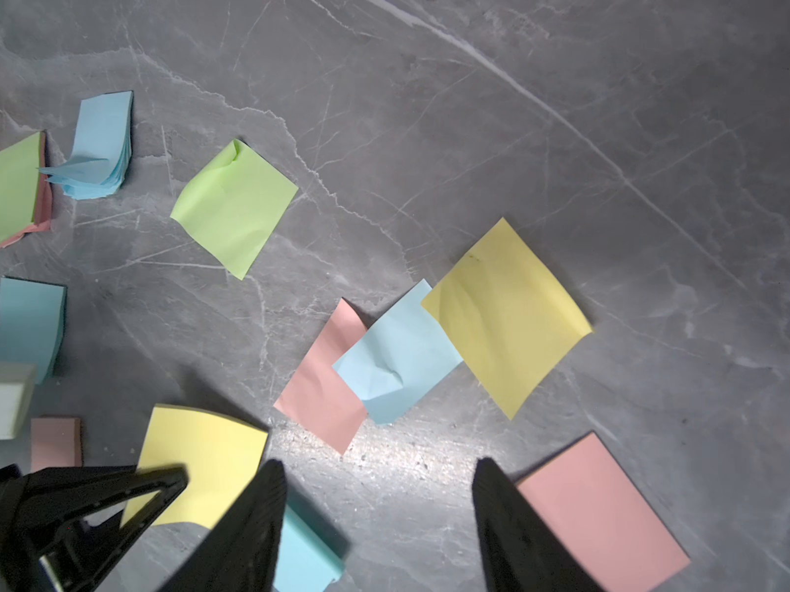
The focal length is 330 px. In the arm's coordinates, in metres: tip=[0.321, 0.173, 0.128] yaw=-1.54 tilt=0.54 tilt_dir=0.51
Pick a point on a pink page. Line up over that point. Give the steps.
Pink page: at (579, 492)
Spot straight below the gripper: (420, 378)
Offset right in the image ≈ 0.088 m
Offset up in the image ≈ -0.055 m
Image right, in the arm's axes = (cos(yaw), sin(yaw)) = (cos(-1.54), sin(-1.54)) = (0.031, -1.000)
Image up, in the arm's axes = (-sin(yaw), cos(yaw)) = (1.000, 0.031)
Move = offset right × image right + offset up × image up = 0.088 × (0.031, -1.000) + (-0.055) × (1.000, 0.031) = (-0.052, -0.090) m
Goal = tip + move = (0.321, 0.173) + (-0.052, -0.090) = (0.269, 0.083) m
Distance to move = √((-0.052)² + (-0.090)²) = 0.104 m
Lined up before the move (within 0.02 m)? 0.104 ≥ 0.02, so no
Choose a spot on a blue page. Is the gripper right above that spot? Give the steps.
Blue page: at (402, 358)
Spot straight below the gripper: (420, 378)
Offset right in the image ≈ -0.011 m
Offset up in the image ≈ 0.010 m
Image right, in the arm's axes = (cos(yaw), sin(yaw)) = (cos(-1.54), sin(-1.54)) = (0.031, -1.000)
Image up, in the arm's axes = (-sin(yaw), cos(yaw)) = (1.000, 0.031)
Move = offset right × image right + offset up × image up = -0.011 × (0.031, -1.000) + 0.010 × (1.000, 0.031) = (0.010, 0.011) m
Goal = tip + move = (0.321, 0.173) + (0.010, 0.011) = (0.331, 0.184) m
Distance to move = √(0.010² + 0.011²) = 0.015 m
Lined up (within 0.02 m)? 0.015 < 0.02, so yes
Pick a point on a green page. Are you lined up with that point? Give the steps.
Green page: at (231, 206)
Spot straight below the gripper: (420, 378)
Offset right in the image ≈ -0.135 m
Offset up in the image ≈ 0.105 m
Image right, in the arm's axes = (cos(yaw), sin(yaw)) = (cos(-1.54), sin(-1.54)) = (0.031, -1.000)
Image up, in the arm's axes = (-sin(yaw), cos(yaw)) = (1.000, 0.031)
Move = offset right × image right + offset up × image up = -0.135 × (0.031, -1.000) + 0.105 × (1.000, 0.031) = (0.101, 0.138) m
Goal = tip + move = (0.321, 0.173) + (0.101, 0.138) = (0.422, 0.311) m
Distance to move = √(0.101² + 0.138²) = 0.171 m
Lined up (within 0.02 m)? 0.171 ≥ 0.02, so no
